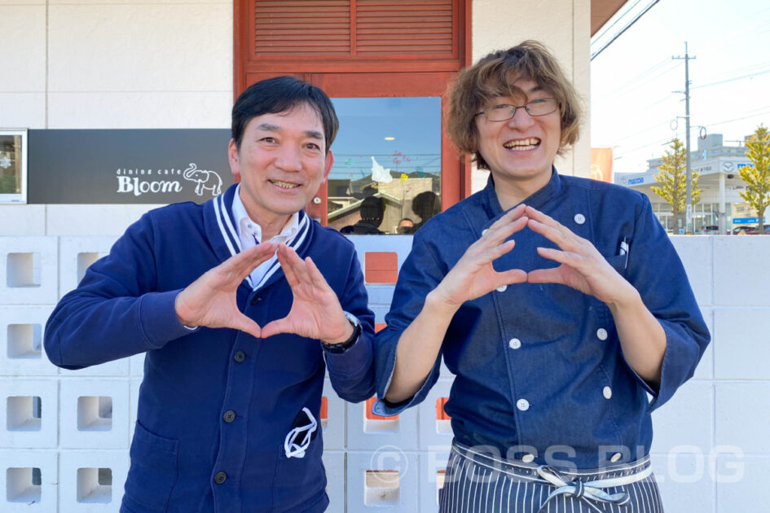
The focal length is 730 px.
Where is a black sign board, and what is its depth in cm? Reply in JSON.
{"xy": [128, 166], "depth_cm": 298.0}
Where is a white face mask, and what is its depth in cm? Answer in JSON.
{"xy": [297, 433], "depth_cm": 132.9}
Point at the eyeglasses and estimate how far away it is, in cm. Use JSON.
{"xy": [529, 107], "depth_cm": 131.1}
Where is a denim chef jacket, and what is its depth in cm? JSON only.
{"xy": [550, 330], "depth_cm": 124.8}
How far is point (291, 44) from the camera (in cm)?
304.2
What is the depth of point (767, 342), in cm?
173.6
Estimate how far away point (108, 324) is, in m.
1.222
